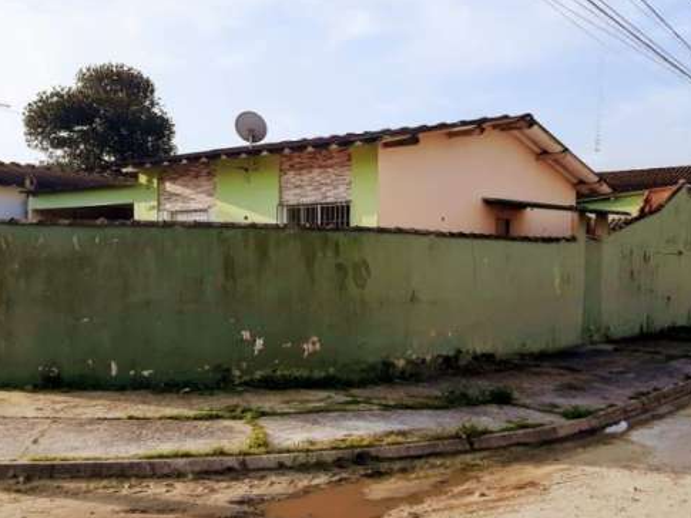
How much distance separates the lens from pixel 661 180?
2850cm

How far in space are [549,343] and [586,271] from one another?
2.06m

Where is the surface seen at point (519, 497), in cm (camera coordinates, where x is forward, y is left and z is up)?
(551, -134, -183)

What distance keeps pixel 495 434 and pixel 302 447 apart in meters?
2.00

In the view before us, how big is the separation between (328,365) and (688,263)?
542 inches

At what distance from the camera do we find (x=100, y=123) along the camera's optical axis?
134ft

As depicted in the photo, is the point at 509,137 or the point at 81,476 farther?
the point at 509,137

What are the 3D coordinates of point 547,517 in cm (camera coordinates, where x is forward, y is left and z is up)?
(499, -141, -180)

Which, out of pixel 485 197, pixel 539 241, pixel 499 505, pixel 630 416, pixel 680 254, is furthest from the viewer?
pixel 680 254

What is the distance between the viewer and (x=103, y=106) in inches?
1608

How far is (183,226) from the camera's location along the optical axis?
9083 millimetres

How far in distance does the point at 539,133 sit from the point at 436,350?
7.50 m

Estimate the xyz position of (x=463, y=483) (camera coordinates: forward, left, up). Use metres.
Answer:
(5.94, -0.98, -1.86)

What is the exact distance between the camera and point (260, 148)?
14.2 m

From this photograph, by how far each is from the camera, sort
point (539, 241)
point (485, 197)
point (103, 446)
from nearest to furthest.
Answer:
point (103, 446) → point (539, 241) → point (485, 197)

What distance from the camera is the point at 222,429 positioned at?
23.2ft

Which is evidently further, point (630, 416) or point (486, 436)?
point (630, 416)

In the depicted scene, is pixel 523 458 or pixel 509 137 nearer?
pixel 523 458

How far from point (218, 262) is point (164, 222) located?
836 millimetres

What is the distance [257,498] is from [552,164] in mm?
14511

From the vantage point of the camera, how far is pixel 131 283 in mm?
8949

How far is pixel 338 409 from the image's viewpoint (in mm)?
8036

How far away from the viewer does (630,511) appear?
5102mm
